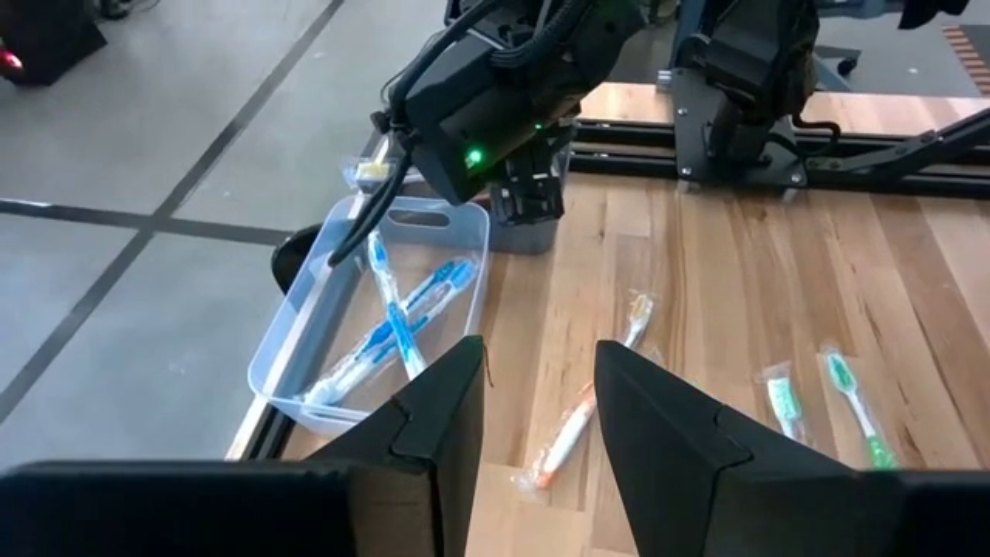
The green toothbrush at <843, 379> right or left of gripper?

right

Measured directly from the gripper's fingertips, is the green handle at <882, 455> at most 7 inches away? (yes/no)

No.

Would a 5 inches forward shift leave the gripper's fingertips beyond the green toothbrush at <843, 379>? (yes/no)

No.

